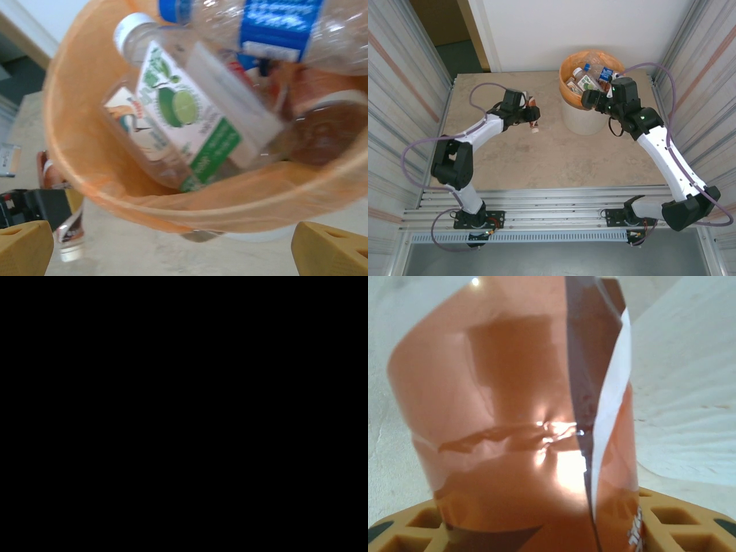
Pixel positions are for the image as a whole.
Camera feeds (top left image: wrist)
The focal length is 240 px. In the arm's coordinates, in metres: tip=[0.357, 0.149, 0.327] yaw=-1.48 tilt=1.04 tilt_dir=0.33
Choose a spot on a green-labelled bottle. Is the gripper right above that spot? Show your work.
Green-labelled bottle: pixel (184, 128)
Spot straight below the gripper: (255, 271)
Gap right in the image ≈ -0.007 m
Gap up in the image ≈ 0.075 m
Image right, in the arm's axes = (cos(yaw), sin(yaw)) = (cos(-1.48), sin(-1.48)) = (0.091, -0.996)
Image up, in the arm's axes = (-sin(yaw), cos(yaw)) = (0.996, 0.091)
Move = gap right * image right + gap up * image up = -0.007 * (0.091, -0.996) + 0.075 * (0.996, 0.091) = (0.074, 0.014) m
Goal = tip + move = (0.357, 0.149) + (0.074, 0.014) = (0.431, 0.163) m
Length of the move = sqrt(0.074^2 + 0.014^2) = 0.075 m
Lined up (within 0.02 m)? 0.075 >= 0.02, so no
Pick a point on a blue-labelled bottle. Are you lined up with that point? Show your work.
Blue-labelled bottle: pixel (270, 25)
Spot straight below the gripper: (255, 271)
Gap right in the image ≈ 0.058 m
Gap up in the image ≈ 0.115 m
Image right, in the arm's axes = (cos(yaw), sin(yaw)) = (cos(-1.48), sin(-1.48)) = (0.091, -0.996)
Image up, in the arm's axes = (-sin(yaw), cos(yaw)) = (0.996, 0.091)
Move = gap right * image right + gap up * image up = 0.058 * (0.091, -0.996) + 0.115 * (0.996, 0.091) = (0.120, -0.047) m
Goal = tip + move = (0.357, 0.149) + (0.120, -0.047) = (0.477, 0.102) m
Length of the move = sqrt(0.120^2 + (-0.047)^2) = 0.129 m
Lined up (within 0.02 m)? 0.129 >= 0.02, so no
